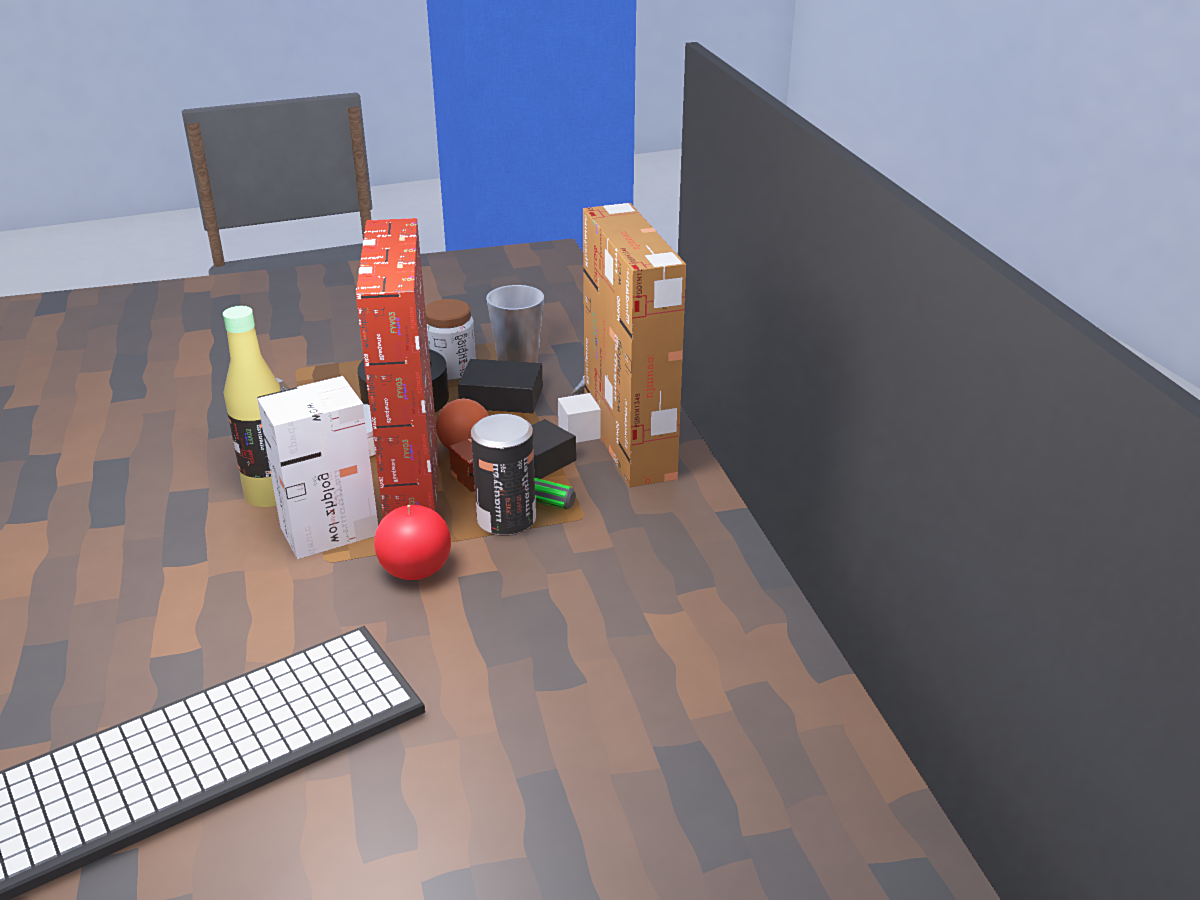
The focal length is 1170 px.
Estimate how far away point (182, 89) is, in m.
4.349
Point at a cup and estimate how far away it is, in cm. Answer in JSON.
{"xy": [516, 322], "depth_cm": 155.3}
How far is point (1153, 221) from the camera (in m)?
3.395
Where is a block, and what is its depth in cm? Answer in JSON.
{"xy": [580, 417], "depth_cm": 143.8}
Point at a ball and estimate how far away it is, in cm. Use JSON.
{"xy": [458, 421], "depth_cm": 139.1}
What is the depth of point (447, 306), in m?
1.567
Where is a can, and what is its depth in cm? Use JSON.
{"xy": [504, 474], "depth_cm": 124.2}
